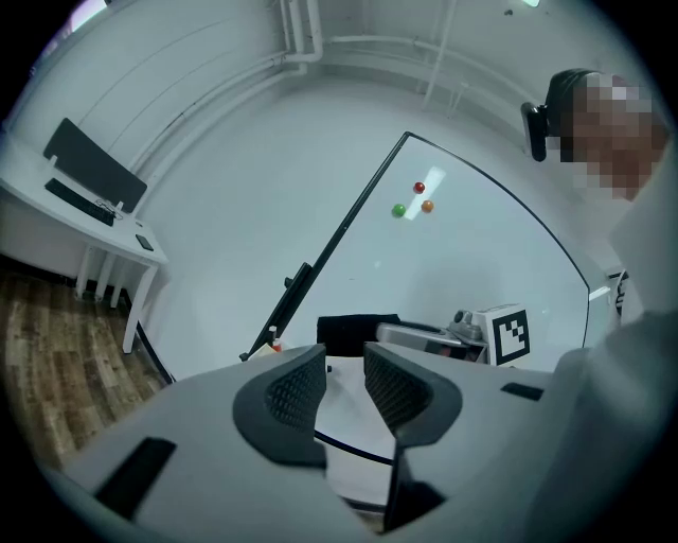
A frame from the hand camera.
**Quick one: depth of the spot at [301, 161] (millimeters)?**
425

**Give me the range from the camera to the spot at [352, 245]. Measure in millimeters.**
355

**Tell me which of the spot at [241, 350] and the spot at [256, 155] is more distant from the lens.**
spot at [256, 155]

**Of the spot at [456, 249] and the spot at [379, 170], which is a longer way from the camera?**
spot at [379, 170]

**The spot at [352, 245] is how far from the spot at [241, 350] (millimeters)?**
352

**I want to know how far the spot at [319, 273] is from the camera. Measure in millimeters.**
344

